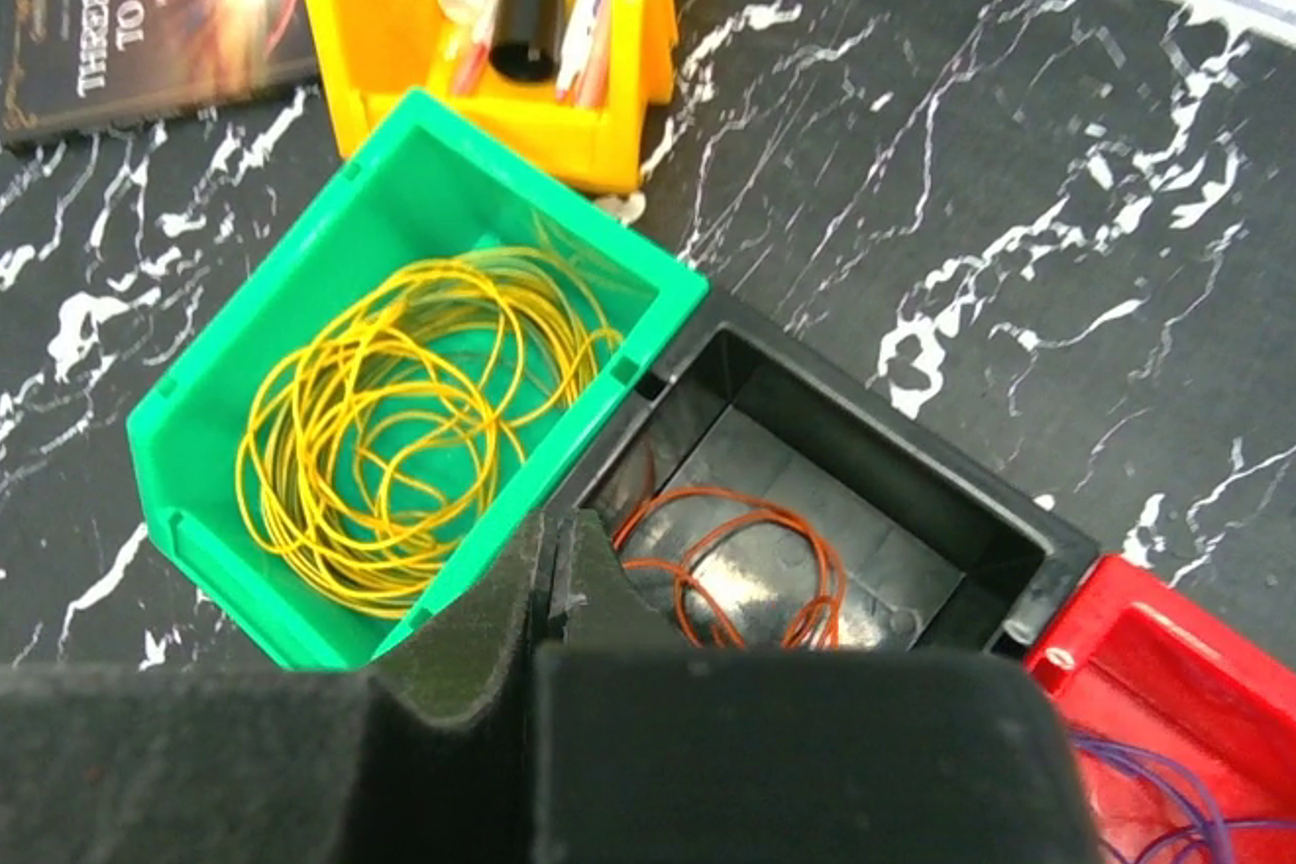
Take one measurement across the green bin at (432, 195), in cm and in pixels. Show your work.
Actual size ≈ 18.2 cm
Edge pixels: (214, 600), (566, 189)
Size in the image = √((566 - 214)² + (600 - 189)²) = 541 px
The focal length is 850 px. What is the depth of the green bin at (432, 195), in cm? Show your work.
Distance = focal length × actual size / size in the image = 850 × 18.2 / 541 = 28.6 cm
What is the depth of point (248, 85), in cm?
37.6
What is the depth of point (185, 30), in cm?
38.9
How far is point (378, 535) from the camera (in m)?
0.302
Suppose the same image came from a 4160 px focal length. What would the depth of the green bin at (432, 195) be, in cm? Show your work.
Distance = focal length × actual size / size in the image = 4160 × 18.2 / 541 = 139.9 cm
